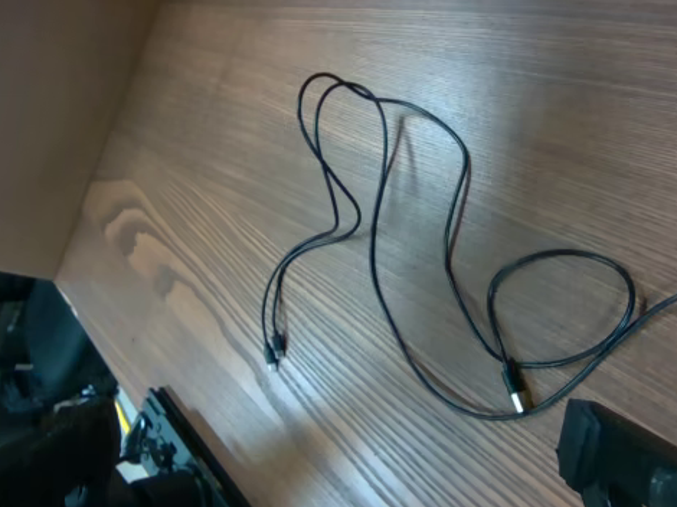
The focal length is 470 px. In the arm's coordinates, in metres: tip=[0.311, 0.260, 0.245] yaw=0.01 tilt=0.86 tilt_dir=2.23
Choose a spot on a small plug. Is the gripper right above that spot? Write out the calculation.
Small plug: at (514, 382)
Spot straight below the gripper: (579, 377)
Error right in the picture ≈ -0.040 m
Error up in the picture ≈ -0.004 m
Picture right, in the arm's axes = (cos(yaw), sin(yaw)) = (cos(0.01), sin(0.01)) = (1.000, 0.010)
Picture up, in the arm's axes = (-sin(yaw), cos(yaw)) = (-0.010, 1.000)
Move = error right × picture right + error up × picture up = -0.040 × (1.000, 0.010) + (-0.004) × (-0.010, 1.000) = (-0.040, -0.004) m
New position = tip + move = (0.311, 0.260) + (-0.040, -0.004) = (0.271, 0.256) m
Distance to move = √((-0.040)² + (-0.004)²) = 0.040 m
Lined up (within 0.02 m)? 0.040 ≥ 0.02, so no
